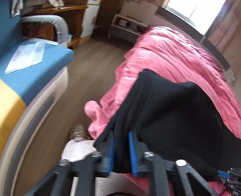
Prompt: Say which is nearer to the lens: the shoe at (78, 131) or the pink blanket at (176, 59).
Response: pink blanket

Prompt: Which is nearer in depth, the spot at (111, 31) or the spot at (192, 46)?
Response: spot at (192, 46)

Prompt: How far away does the spot at (115, 67) sit from the point where this was shot, in centimeters? Just the number.
Response: 109.1

Prompt: Compute the depth of the spot at (39, 61) in camera coordinates. (in centimeters) Just the number.
Response: 37.5

Prompt: 68 cm — is the spot at (50, 69) closer than that to the camera?
Response: yes

Prompt: Depth-wise, the spot at (146, 29) or the spot at (136, 130): which comes first?
Response: spot at (136, 130)

Prompt: How far is the pink blanket at (176, 59) from the shoe at (78, 131), in centimeters? Just the number.
Response: 57.4

